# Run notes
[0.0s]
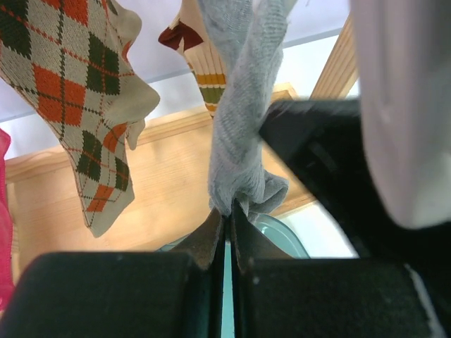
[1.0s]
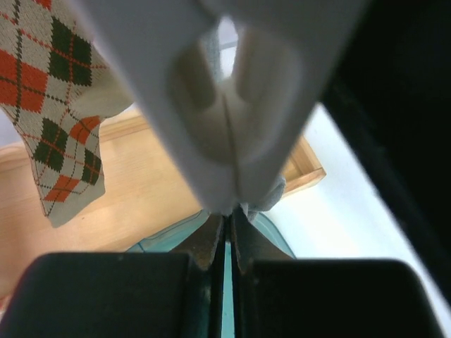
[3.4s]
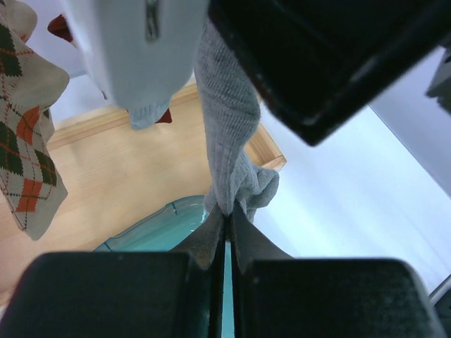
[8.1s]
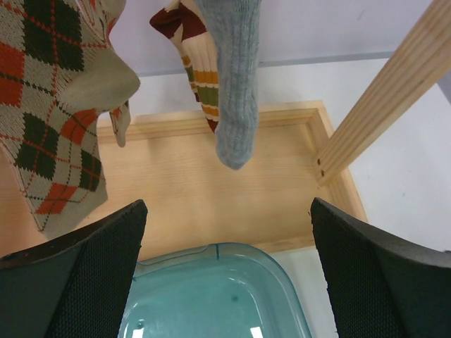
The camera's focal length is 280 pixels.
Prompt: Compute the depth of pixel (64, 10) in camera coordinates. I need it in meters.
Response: About 0.142 metres

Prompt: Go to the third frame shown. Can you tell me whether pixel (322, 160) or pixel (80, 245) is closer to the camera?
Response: Pixel (80, 245)

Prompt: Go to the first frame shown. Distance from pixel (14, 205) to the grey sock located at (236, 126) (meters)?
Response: About 0.507 metres

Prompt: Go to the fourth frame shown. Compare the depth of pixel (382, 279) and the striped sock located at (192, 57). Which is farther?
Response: The striped sock located at (192, 57)

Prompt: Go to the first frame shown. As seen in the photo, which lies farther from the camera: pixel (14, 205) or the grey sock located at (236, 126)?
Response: Pixel (14, 205)

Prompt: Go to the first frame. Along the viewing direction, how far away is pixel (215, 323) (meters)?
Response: About 0.068 metres

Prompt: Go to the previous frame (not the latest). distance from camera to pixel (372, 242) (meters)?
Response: About 0.515 metres

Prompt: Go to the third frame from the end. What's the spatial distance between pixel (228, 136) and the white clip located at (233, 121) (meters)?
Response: About 0.005 metres

